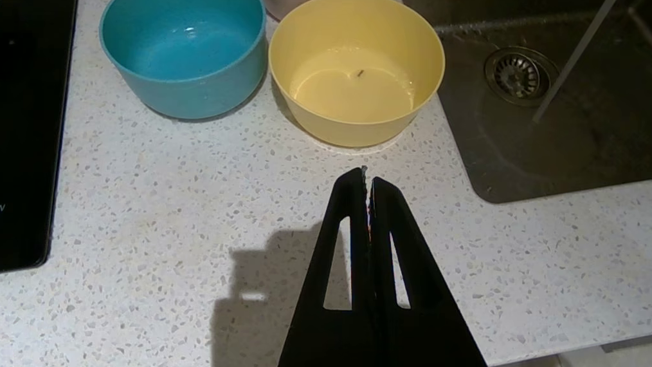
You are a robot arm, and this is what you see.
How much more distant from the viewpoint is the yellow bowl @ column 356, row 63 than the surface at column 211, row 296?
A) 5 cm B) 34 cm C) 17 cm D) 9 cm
D
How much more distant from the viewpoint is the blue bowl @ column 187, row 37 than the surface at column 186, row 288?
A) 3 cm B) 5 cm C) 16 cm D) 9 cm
D
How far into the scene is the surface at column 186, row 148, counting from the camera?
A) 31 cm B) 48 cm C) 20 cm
A
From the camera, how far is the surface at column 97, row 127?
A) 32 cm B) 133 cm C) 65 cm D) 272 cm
A
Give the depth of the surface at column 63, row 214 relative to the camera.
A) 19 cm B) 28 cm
B
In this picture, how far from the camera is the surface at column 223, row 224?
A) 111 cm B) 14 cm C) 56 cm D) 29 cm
D
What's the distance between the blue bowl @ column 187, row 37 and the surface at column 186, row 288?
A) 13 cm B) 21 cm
B
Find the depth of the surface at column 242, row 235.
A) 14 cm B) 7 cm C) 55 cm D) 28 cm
D
